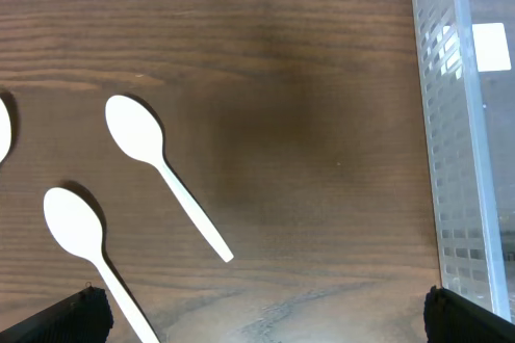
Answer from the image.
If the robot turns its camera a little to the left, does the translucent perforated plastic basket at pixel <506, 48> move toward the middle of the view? no
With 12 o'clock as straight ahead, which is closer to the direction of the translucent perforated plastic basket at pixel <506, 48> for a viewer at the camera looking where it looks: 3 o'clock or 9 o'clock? 3 o'clock
